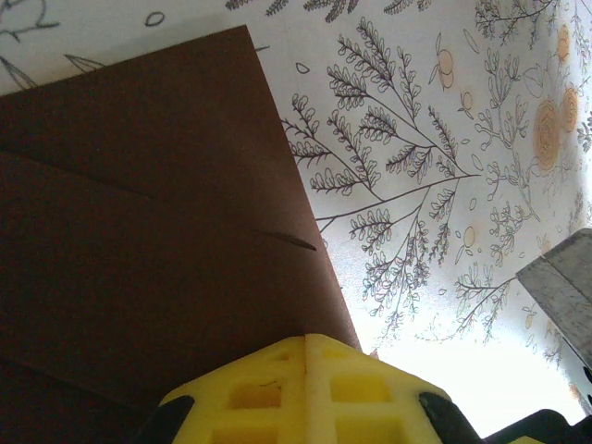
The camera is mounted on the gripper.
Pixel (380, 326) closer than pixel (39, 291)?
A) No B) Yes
A

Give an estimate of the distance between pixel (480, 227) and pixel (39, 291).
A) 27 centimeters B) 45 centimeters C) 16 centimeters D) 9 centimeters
C

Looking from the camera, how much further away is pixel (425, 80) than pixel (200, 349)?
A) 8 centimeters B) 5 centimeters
B

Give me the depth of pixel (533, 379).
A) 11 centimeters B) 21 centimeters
B

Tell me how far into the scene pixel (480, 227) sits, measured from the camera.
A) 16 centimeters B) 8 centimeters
A

